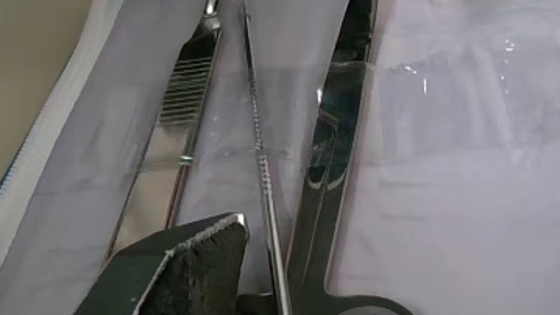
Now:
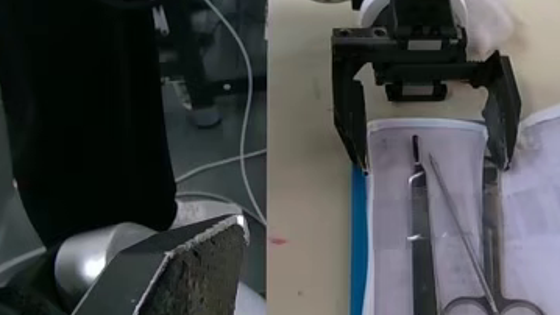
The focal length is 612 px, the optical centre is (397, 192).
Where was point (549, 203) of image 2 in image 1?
[480, 87]
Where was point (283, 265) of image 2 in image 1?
out of view
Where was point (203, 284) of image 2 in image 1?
on the gripper
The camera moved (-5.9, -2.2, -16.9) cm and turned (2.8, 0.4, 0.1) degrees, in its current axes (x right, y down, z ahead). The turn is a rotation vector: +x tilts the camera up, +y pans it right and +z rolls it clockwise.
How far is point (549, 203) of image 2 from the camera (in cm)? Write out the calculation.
Match in image 1: (480, 87)
Lens distortion: small
With the camera's turn undone = (480, 87) rotated by (-2.8, -0.4, -0.1) degrees = (475, 117)
Parallax in y = 117 - 203 = -86 px
Pixels from centre = 117 - 192 = -75 px
Depth = (focal length * move down - pixels from centre * move ahead) / parallax = (612 * (-2.2) - (-75) * (-16.9)) / (-86) = (-1346.4 - 1267.5) / (-86) = -2613.9 / (-86) = 30.4 cm
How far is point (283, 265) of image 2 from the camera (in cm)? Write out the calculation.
Match in image 1: out of view, so can't triangulate
Estimated depth ≈ 29.0 cm
